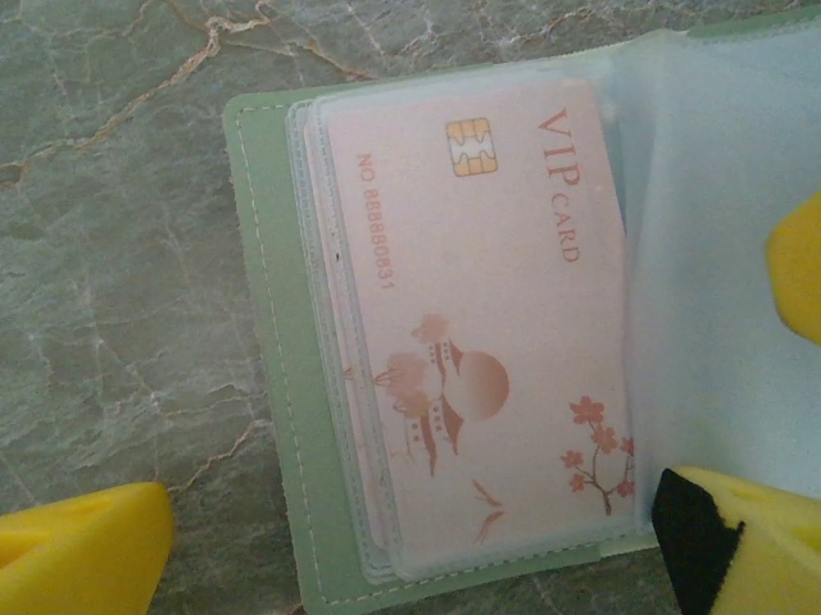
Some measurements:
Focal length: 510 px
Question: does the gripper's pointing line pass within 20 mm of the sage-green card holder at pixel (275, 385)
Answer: No

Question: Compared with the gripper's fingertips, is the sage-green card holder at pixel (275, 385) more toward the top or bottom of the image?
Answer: Top

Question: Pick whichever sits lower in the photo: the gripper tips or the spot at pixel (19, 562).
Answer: The spot at pixel (19, 562)

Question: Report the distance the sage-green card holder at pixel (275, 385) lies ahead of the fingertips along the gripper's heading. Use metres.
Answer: 0.016

